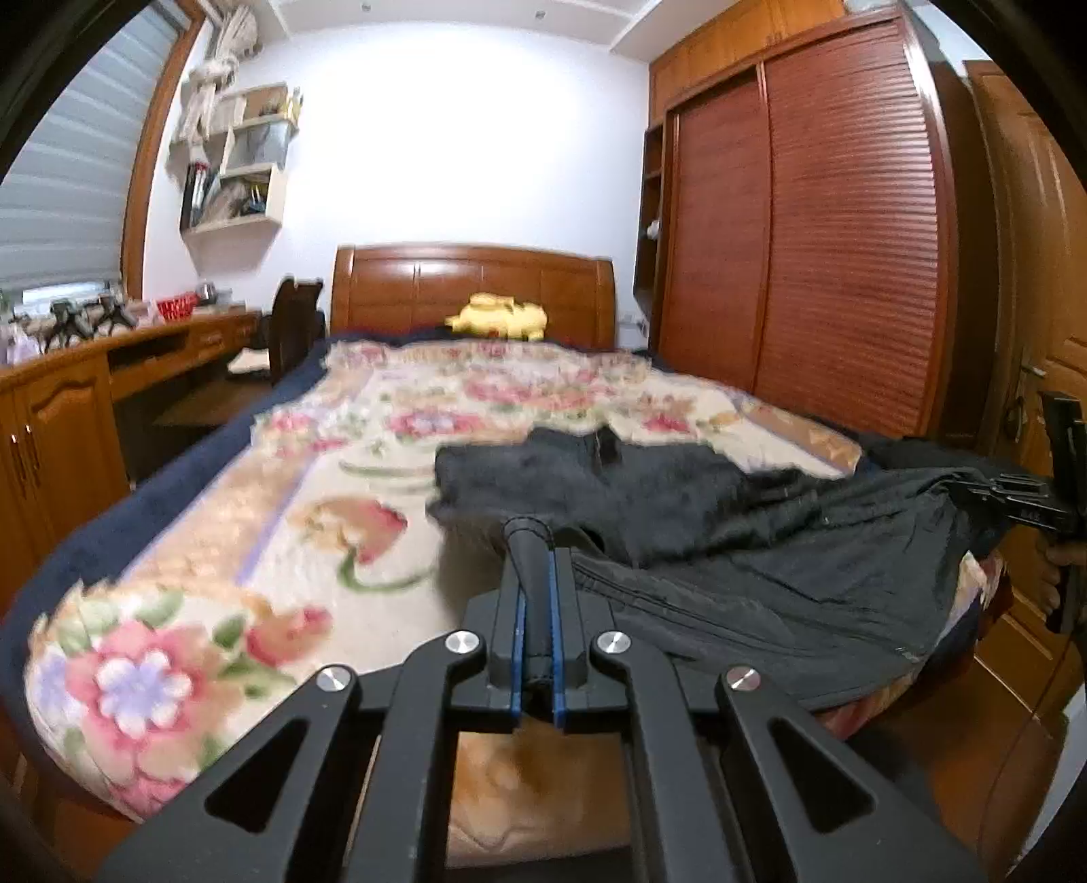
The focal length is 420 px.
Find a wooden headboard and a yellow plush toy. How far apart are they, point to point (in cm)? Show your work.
Wooden headboard: at (475, 286), depth: about 193.1 cm
Yellow plush toy: at (499, 315), depth: about 180.5 cm
Offset across the image: about 24.5 cm
Depth offset = 193.1 - 180.5 = 12.6 cm
Straight-line distance = sqrt(offset across the image^2 + depth offset^2) = sqrt(24.5^2 + 12.6^2) = 27.6 cm
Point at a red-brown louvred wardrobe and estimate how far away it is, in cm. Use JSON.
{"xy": [815, 250], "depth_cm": 95.5}
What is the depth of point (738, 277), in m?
1.331
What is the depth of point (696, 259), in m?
1.577
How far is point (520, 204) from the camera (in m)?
1.927
